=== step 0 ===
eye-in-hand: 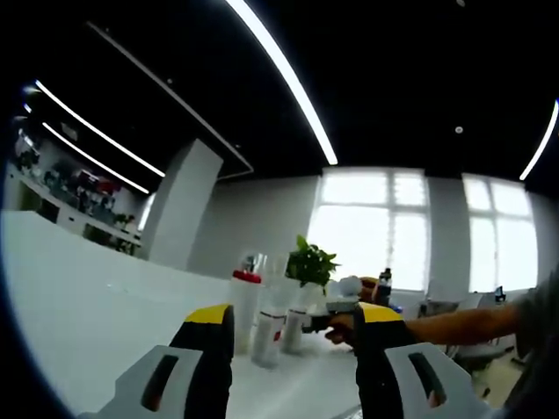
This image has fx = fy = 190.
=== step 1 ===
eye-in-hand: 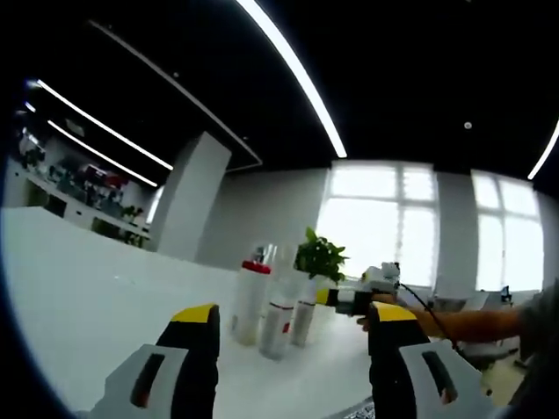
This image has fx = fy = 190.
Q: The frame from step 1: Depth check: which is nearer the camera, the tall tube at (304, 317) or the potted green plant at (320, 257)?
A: tall tube
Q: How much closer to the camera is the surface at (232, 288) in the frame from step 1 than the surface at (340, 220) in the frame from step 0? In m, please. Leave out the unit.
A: 1.88
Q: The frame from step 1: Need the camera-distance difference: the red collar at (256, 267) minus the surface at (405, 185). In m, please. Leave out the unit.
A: -1.94
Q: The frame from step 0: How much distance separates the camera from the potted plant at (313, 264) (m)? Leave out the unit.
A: 0.95
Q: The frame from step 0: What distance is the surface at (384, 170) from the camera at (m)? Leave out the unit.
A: 2.52
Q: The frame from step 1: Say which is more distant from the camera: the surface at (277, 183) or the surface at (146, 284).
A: surface at (277, 183)
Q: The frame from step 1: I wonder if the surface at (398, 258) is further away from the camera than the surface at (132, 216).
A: No
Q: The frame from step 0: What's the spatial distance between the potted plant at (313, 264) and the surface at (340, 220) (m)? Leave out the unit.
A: 1.72
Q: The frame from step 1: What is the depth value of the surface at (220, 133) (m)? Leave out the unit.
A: 2.99
